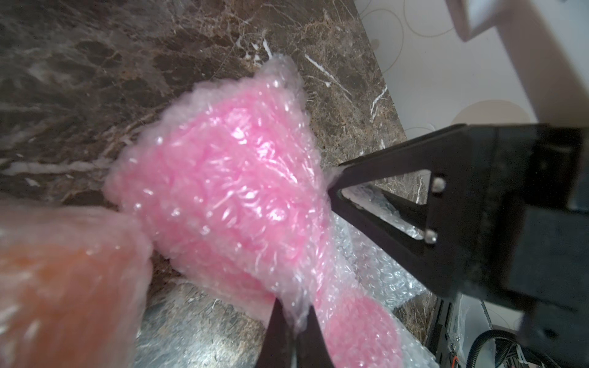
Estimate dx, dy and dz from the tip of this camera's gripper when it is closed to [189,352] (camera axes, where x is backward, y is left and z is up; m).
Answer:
(-0.030, 0.062, -0.046)

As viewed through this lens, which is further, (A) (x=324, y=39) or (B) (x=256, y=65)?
(A) (x=324, y=39)

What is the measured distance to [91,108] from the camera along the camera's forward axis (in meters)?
0.116

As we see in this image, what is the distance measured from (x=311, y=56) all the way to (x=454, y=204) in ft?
0.735

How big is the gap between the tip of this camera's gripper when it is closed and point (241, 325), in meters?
0.075

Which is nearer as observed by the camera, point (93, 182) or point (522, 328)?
point (522, 328)

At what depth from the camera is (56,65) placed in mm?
111

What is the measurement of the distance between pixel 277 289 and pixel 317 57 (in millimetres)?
251

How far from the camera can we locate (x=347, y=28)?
30.7 cm

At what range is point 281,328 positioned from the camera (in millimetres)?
70

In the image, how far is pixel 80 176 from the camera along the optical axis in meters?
0.109

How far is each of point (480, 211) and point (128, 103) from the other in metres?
0.188

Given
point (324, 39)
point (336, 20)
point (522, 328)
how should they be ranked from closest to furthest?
point (522, 328) < point (324, 39) < point (336, 20)

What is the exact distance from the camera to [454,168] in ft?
0.261

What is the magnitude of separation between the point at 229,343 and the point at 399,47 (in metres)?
0.483

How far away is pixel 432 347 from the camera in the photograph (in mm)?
298

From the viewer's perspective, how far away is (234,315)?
14.3 cm

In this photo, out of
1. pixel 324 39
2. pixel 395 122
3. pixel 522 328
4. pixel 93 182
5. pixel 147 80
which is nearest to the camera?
pixel 522 328

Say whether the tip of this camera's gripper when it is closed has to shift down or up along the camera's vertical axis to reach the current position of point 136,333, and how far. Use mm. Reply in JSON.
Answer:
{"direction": "down", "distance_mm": 23}

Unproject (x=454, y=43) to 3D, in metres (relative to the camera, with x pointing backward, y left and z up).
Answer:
(-0.334, -0.265, 0.214)

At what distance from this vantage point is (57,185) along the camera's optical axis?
0.340ft

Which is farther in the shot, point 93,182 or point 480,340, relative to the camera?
point 480,340

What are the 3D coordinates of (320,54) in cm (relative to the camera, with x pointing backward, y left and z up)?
(-25.5, -3.5, 14.9)

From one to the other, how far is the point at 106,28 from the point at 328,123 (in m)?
0.196

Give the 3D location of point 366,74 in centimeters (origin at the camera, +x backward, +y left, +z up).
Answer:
(-31.9, -11.6, 15.9)

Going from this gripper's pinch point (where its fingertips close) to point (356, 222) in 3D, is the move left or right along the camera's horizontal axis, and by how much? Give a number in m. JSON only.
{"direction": "right", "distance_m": 0.035}

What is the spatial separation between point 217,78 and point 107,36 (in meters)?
0.067
